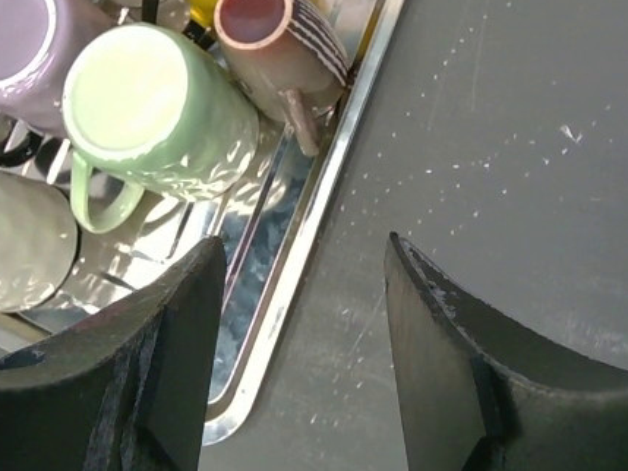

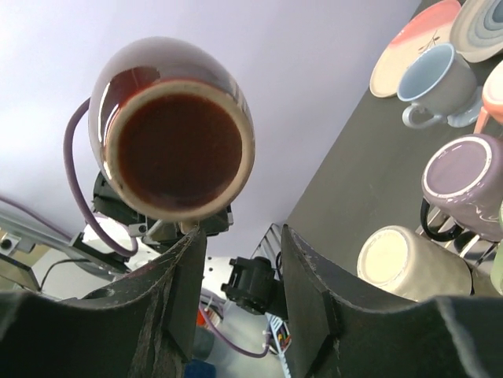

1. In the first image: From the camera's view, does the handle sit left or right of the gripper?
Left
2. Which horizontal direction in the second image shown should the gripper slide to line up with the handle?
Right
